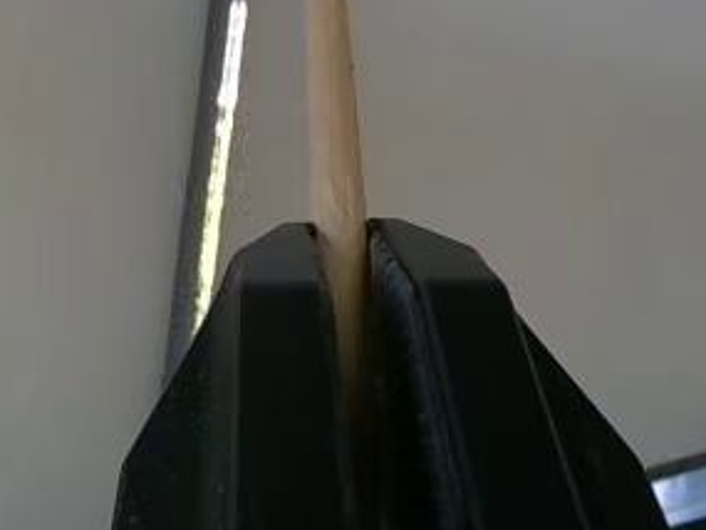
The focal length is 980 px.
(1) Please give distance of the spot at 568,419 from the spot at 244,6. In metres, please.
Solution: Close to 0.813 metres.
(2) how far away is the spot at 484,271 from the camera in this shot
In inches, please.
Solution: The camera is 3.1 inches from the spot at 484,271.
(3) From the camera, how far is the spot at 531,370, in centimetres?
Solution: It's roughly 7.1 centimetres from the lens.
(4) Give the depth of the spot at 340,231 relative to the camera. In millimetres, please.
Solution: The camera is 92 millimetres from the spot at 340,231.
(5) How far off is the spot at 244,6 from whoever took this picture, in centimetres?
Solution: Approximately 83.9 centimetres.
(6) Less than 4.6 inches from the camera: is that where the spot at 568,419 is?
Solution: yes
